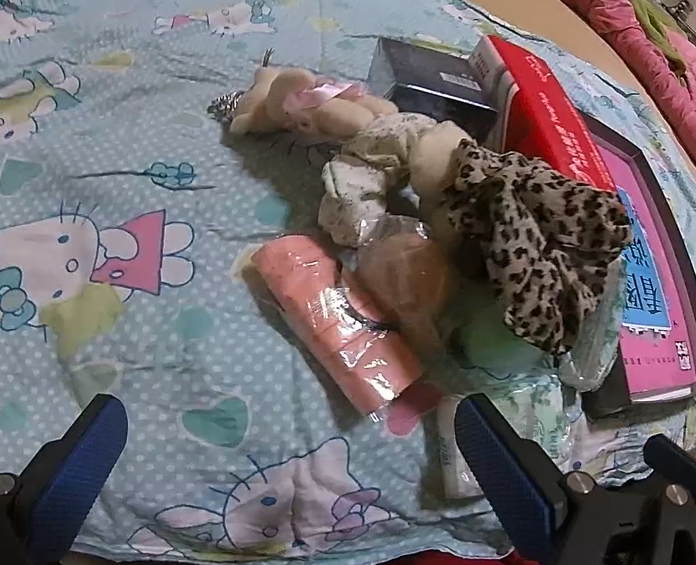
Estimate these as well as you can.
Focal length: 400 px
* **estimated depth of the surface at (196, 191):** 20.4 centimeters
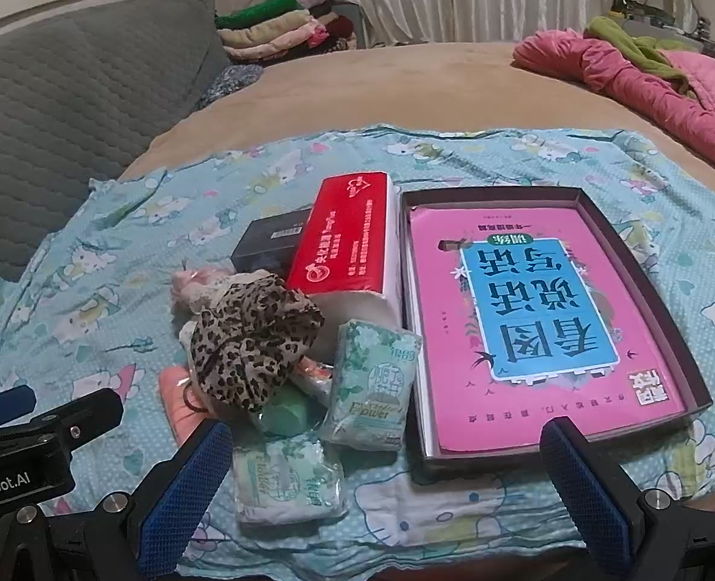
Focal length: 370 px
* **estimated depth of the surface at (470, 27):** 221.0 centimeters
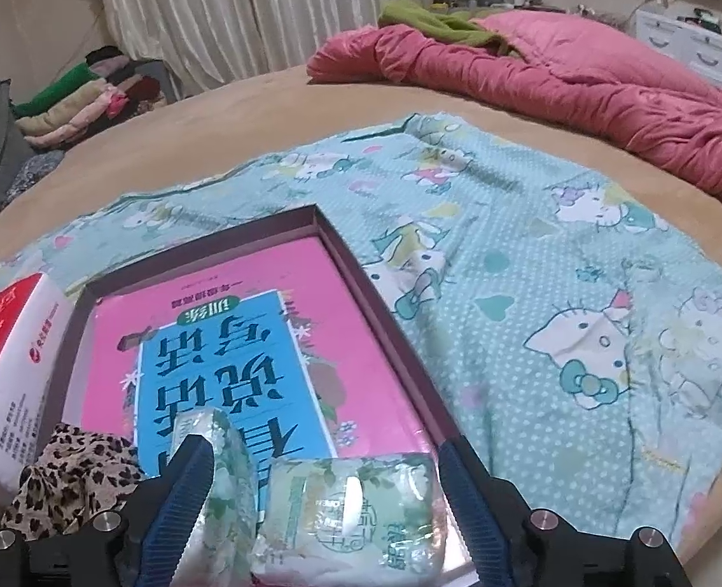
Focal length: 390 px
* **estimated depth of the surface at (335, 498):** 13.5 centimeters
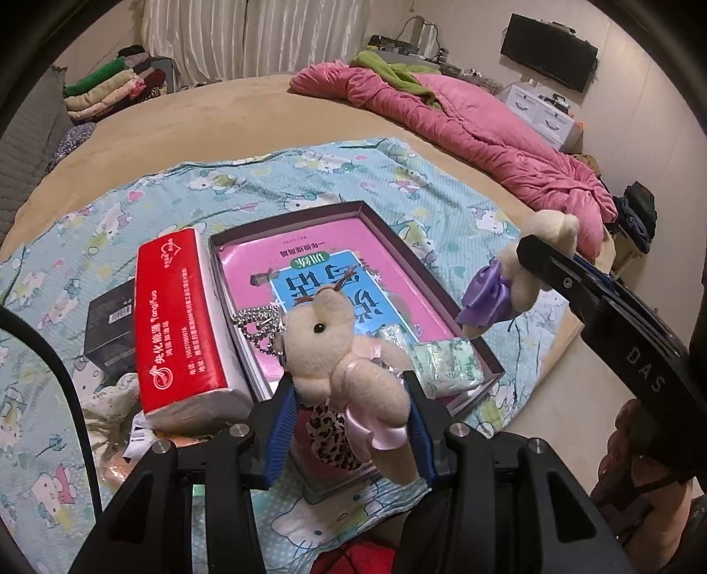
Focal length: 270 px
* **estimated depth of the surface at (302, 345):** 10.5 centimeters
